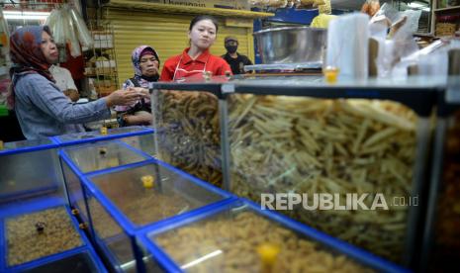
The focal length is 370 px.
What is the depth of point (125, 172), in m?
1.871
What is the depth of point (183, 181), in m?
1.713
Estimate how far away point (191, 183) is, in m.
1.654
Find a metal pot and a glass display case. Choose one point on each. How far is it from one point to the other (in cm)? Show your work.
Metal pot: at (291, 45), depth ≈ 172.5 cm
Glass display case: at (326, 150), depth ≈ 116.5 cm
Offset across the image ≈ 47.1 cm
Depth offset = 172.5 - 116.5 = 56.0 cm
Total distance = sqrt(offset across the image^2 + depth offset^2) = sqrt(47.1^2 + 56.0^2) = 73.2 cm
